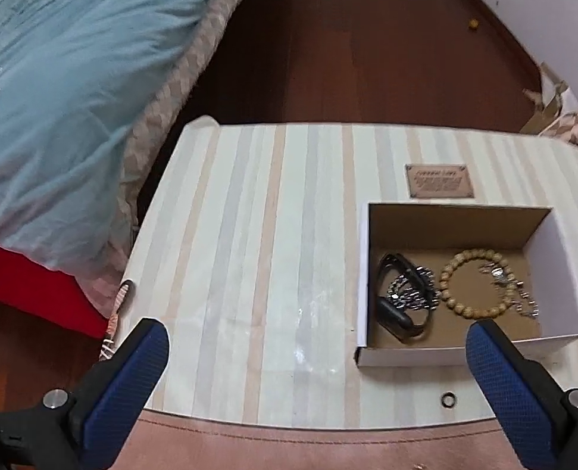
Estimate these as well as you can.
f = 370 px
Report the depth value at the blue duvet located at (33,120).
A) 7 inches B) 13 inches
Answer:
B)
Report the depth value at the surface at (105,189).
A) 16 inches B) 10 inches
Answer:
A)
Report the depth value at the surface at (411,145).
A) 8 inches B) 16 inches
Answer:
B)
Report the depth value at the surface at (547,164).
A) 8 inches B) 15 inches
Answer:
B)
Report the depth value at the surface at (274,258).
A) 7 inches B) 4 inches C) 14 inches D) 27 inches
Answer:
C)
